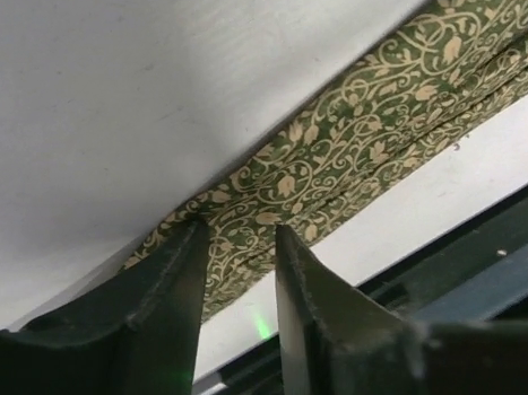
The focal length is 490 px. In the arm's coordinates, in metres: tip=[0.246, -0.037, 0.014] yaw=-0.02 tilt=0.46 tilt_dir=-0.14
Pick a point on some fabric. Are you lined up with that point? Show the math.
Fabric: at (466, 58)
Going straight down, the gripper lands at: (232, 221)
Offset right in the image ≈ 0.075 m
Offset up in the image ≈ 0.038 m
Image right, in the arm's axes = (cos(yaw), sin(yaw)) = (cos(-0.02), sin(-0.02)) = (1.000, -0.020)
Image up, in the arm's axes = (-sin(yaw), cos(yaw)) = (0.020, 1.000)
Move = offset right × image right + offset up × image up = 0.075 × (1.000, -0.020) + 0.038 × (0.020, 1.000) = (0.076, 0.036) m
Goal = tip + move = (0.246, -0.037) + (0.076, 0.036) = (0.322, -0.001) m
Distance to move = √(0.076² + 0.036²) = 0.084 m
Lined up (within 0.02 m)? 0.084 ≥ 0.02, so no
